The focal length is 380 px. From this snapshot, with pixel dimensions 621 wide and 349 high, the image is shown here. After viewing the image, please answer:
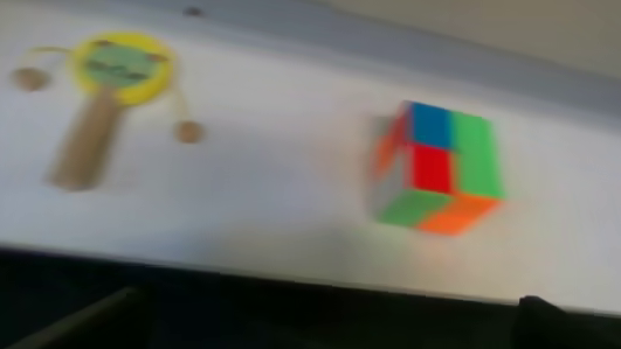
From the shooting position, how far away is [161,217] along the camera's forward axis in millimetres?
190

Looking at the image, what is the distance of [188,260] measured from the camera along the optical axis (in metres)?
0.184

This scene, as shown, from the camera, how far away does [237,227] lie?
0.196m

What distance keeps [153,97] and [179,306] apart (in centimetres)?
11.5

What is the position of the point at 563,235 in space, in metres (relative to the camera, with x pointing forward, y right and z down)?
(0.238, 0.164, 0.039)

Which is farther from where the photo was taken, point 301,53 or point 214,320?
point 301,53

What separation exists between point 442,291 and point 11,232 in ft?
0.685

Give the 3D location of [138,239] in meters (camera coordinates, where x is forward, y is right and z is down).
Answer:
(0.183, -0.080, 0.031)

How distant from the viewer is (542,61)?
30.1 centimetres

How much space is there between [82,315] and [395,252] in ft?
0.520

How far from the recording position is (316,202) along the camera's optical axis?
211 mm

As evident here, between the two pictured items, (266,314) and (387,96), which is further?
(387,96)

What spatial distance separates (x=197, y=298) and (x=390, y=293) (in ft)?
0.321

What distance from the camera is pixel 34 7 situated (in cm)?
22.8

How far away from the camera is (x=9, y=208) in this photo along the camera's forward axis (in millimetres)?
178

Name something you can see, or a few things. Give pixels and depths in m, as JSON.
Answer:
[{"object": "many-coloured cube", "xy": [437, 168], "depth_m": 0.183}]

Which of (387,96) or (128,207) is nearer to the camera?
(128,207)

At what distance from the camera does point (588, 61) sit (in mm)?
297
